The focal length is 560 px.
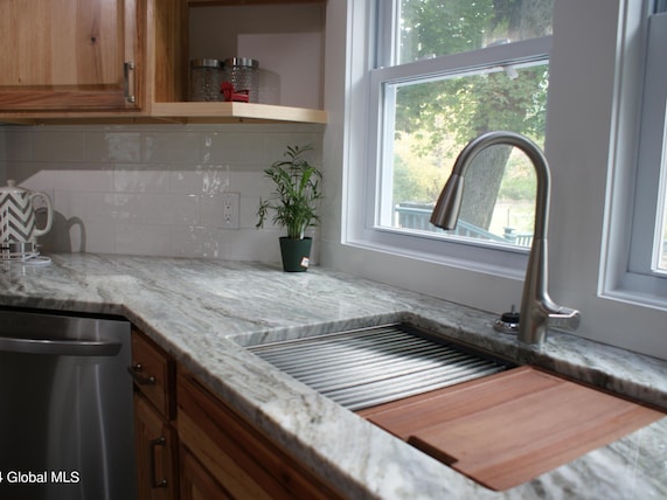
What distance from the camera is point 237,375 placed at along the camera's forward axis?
2.98ft

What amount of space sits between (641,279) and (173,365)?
0.96m

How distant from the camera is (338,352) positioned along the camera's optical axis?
3.75ft

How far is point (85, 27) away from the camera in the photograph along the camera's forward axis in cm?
178

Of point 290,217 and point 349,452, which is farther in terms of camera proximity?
point 290,217

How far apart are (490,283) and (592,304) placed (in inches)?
10.3

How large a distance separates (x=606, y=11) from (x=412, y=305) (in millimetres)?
749

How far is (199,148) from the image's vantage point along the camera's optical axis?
209 centimetres

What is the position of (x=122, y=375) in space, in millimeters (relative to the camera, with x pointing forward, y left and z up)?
(1432, 539, -320)

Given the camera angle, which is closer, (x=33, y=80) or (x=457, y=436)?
(x=457, y=436)

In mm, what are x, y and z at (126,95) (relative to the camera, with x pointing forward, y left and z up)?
(1749, 643, 481)

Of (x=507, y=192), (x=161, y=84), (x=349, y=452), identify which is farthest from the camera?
(x=161, y=84)

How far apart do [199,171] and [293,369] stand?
1.27 metres

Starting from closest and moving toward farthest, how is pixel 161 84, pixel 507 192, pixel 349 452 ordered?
pixel 349 452 → pixel 507 192 → pixel 161 84

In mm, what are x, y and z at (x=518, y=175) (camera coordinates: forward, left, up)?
(1401, -460, 185)

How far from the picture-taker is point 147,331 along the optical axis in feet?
4.01

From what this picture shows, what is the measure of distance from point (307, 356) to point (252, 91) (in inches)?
44.7

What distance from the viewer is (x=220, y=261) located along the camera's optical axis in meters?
2.10

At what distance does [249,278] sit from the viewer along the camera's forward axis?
5.73ft

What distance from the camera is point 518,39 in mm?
1375

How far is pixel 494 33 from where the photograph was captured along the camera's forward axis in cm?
143

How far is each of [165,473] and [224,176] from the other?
1.14 meters

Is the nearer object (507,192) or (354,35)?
(507,192)
